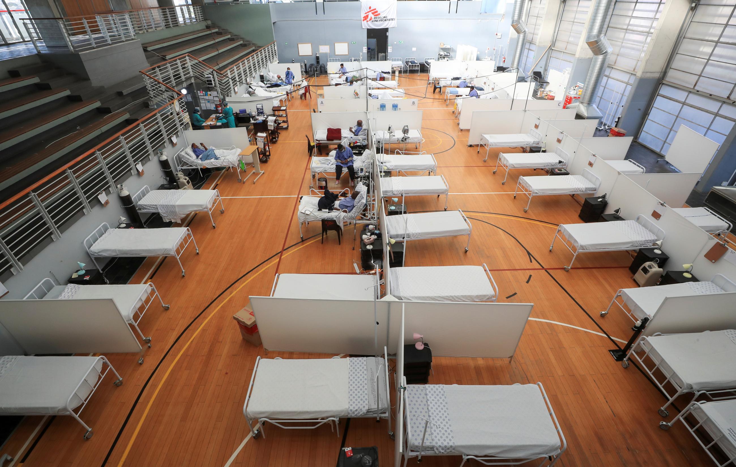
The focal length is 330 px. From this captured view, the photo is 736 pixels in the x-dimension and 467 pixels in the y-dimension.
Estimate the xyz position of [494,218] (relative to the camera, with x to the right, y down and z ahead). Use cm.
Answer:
(317, -38, 840)

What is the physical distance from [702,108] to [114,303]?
15.4 meters

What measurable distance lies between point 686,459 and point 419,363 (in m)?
3.31

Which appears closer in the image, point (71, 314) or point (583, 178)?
point (71, 314)

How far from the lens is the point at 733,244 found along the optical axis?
7105 mm

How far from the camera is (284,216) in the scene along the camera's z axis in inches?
337

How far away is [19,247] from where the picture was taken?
5.19 m

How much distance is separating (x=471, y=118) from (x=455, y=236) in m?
6.33

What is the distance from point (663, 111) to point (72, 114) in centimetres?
1761

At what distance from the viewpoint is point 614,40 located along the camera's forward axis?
44.9ft

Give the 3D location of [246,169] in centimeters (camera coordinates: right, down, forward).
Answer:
(-394, -210, 1091)

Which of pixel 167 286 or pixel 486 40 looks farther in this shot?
pixel 486 40

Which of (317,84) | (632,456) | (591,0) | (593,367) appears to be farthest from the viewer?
(317,84)

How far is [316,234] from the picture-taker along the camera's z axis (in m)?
7.92

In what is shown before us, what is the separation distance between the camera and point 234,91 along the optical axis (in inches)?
588

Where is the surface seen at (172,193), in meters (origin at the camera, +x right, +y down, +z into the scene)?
(-4.64, -0.94, 7.96)

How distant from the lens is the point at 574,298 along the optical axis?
6.15 meters

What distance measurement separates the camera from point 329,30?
22.1 metres

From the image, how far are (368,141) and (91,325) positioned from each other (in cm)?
823

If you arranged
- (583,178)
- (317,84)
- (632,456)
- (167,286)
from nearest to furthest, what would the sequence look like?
1. (632,456)
2. (167,286)
3. (583,178)
4. (317,84)

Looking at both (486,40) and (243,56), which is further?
(486,40)

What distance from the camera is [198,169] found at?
10.1 metres

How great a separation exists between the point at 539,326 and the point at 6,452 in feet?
24.9
